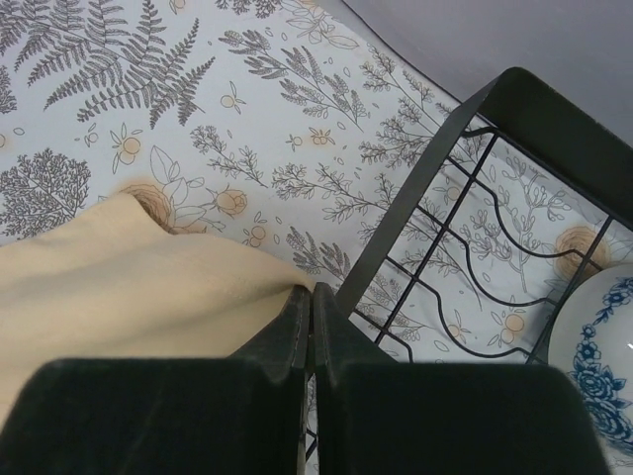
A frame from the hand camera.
Q1. Depth of the point at [321, 176] from the viewer?
A1. 252 millimeters.

Q2. Which of the point at [599, 251] and the point at [107, 279] is at the front, depth-wise?
A2. The point at [107, 279].

Q3. Is the camera more than 160 millimeters away from the point at [564, 185]? Reply YES or NO.
A3. YES.

Q4. Does the point at [573, 216] sit beyond the 180 millimeters mark from the camera? Reply YES or NO.
A4. YES.

